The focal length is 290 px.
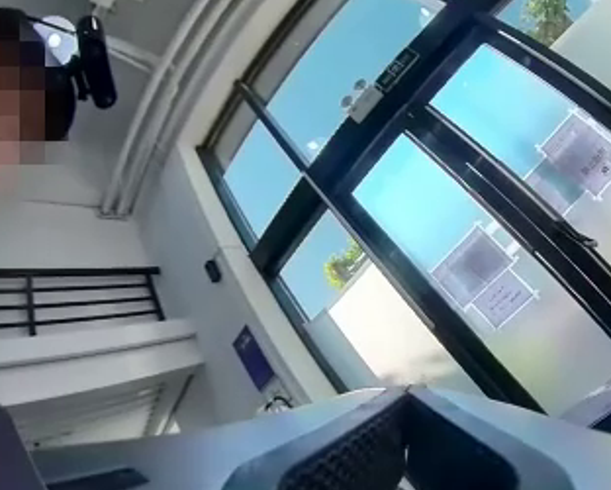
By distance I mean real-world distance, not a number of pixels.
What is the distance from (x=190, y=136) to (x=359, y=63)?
6.788 ft

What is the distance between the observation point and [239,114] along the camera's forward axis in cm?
312.1

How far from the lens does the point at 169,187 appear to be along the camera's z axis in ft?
10.804

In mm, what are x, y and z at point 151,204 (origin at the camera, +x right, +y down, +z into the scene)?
(-1865, -459, 3626)

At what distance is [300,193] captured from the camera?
228.6 cm

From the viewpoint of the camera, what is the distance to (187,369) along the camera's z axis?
2.715 m

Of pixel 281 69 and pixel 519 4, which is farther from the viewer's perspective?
pixel 281 69

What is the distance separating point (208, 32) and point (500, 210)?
10.589ft

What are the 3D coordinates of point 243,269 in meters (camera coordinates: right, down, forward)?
(-0.500, 0.196, 2.493)

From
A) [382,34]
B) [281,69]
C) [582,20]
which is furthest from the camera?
[281,69]

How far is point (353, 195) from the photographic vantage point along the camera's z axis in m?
2.049

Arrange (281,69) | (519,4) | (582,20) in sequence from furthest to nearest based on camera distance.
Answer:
1. (281,69)
2. (519,4)
3. (582,20)

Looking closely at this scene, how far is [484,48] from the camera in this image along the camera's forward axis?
1.404 metres

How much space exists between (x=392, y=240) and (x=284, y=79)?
1962mm

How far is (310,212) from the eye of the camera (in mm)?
2244

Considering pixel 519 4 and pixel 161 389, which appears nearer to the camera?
pixel 519 4

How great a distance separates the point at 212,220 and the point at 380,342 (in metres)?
1.761

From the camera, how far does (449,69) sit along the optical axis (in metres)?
1.566

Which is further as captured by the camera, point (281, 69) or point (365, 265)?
point (281, 69)

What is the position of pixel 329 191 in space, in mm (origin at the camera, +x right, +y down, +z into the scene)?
(166, -387, 2136)

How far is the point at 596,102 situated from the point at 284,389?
2.661 m

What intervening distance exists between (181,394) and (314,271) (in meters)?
2.199

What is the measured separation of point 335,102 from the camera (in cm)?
225.6
